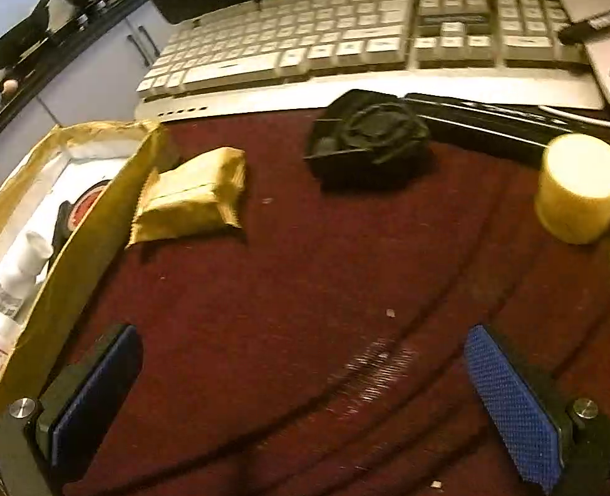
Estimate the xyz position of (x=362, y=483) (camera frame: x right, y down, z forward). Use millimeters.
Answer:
(20, 85, 119)

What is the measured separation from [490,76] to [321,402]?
0.703 ft

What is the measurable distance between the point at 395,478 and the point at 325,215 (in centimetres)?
13.2

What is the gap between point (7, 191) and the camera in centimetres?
29.7

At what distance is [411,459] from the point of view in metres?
0.118

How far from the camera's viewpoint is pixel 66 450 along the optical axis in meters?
0.063

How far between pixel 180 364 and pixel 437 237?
0.135 metres

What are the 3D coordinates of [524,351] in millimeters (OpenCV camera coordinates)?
(82, 40, 125)

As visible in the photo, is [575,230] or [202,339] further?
[202,339]

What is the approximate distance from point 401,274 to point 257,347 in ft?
0.232

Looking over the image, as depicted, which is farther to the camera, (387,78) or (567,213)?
(387,78)

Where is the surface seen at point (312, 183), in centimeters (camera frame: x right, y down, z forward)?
(0.4, -3.7, 21.8)

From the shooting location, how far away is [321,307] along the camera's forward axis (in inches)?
6.65

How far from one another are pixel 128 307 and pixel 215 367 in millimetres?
78

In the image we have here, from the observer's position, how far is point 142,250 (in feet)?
0.778

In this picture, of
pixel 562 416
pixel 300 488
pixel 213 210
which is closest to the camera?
pixel 562 416

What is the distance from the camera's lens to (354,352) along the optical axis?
0.497ft

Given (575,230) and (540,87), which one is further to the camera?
(540,87)

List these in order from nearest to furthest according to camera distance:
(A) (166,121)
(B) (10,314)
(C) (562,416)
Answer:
(C) (562,416) < (B) (10,314) < (A) (166,121)

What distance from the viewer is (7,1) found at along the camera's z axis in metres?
0.893

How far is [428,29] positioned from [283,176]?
153 millimetres

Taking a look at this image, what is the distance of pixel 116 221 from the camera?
236 mm

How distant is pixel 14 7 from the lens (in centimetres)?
92.7
